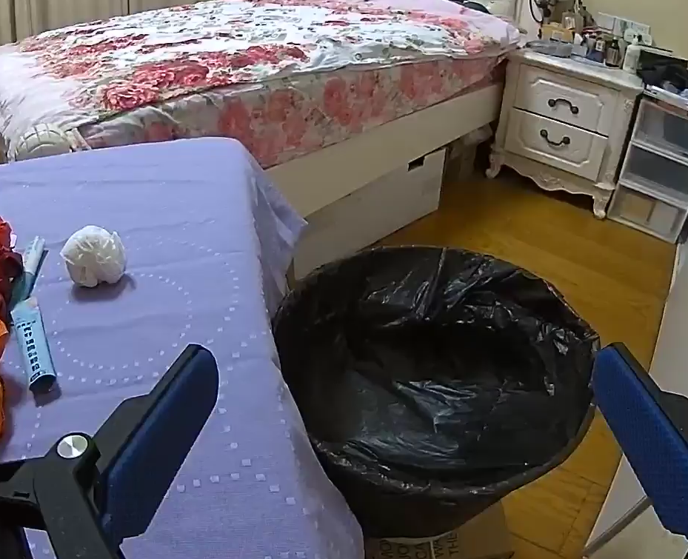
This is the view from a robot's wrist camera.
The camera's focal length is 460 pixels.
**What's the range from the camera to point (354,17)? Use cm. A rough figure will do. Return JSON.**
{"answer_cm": 148}

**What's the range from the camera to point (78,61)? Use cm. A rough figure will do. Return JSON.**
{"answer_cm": 89}

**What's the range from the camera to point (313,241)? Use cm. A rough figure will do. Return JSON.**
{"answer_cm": 126}

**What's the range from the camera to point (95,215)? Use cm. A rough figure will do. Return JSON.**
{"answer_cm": 37}

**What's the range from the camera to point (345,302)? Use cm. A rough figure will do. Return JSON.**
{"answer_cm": 45}

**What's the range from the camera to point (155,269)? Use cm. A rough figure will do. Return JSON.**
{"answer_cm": 31}

